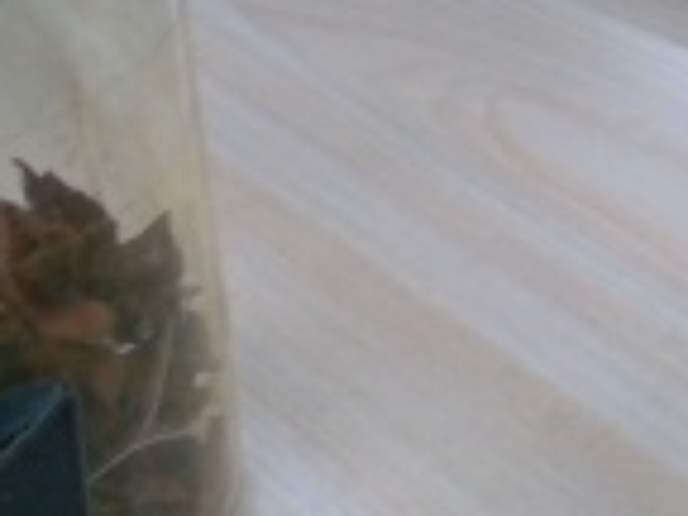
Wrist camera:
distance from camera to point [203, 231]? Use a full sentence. Seen from the camera, point [203, 231] lies at a depth of 13.4 centimeters.
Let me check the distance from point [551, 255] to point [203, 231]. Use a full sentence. Between point [551, 255] and point [203, 231], the distance is 9.7 centimeters.
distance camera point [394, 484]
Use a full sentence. The estimated depth of point [394, 484] from the camera is 16.3 centimeters.
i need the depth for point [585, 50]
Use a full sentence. The estimated depth of point [585, 50] from the camera is 28.5 centimeters.
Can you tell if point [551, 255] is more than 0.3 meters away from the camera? nope
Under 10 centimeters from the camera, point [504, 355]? nope
